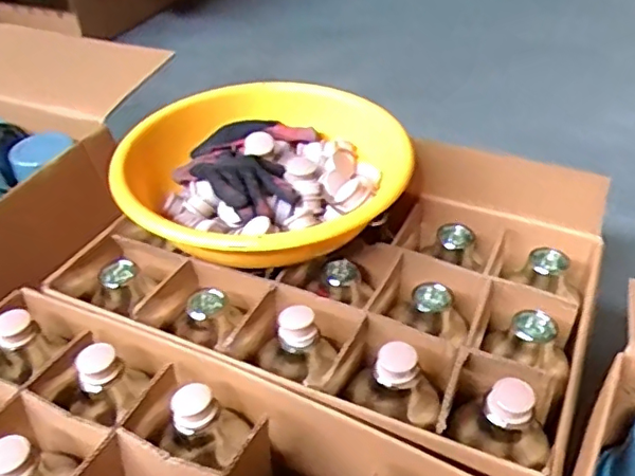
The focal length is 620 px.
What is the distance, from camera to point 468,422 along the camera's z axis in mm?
637

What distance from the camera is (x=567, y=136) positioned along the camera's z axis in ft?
6.605

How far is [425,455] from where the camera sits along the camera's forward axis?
1.963 feet

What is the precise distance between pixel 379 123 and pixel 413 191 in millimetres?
107

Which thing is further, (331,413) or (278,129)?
(278,129)

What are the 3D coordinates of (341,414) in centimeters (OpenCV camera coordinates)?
(2.4, 18.0, 64.0)

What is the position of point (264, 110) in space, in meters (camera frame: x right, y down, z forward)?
(-0.078, -0.187, 0.915)

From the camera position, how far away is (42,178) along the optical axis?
0.775 meters

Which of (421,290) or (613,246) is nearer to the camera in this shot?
(421,290)

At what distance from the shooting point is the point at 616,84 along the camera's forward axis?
2.145m

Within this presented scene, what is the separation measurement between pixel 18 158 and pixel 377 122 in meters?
0.517

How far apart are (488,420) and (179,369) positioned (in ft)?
1.092

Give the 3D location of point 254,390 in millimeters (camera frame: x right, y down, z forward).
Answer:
(-67, 163, 665)

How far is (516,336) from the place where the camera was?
2.306 feet

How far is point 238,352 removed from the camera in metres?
0.707

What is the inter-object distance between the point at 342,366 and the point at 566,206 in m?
0.440

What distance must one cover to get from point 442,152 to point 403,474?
56.3 centimetres

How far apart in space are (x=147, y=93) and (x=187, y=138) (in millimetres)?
1583

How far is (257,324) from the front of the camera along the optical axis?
724mm

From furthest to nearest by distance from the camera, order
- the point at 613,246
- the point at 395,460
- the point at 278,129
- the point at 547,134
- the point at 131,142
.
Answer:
the point at 547,134
the point at 613,246
the point at 278,129
the point at 131,142
the point at 395,460

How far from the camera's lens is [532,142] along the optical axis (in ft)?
6.348

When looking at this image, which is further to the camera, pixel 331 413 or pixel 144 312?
pixel 144 312

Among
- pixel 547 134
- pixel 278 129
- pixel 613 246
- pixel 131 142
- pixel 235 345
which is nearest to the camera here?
pixel 235 345
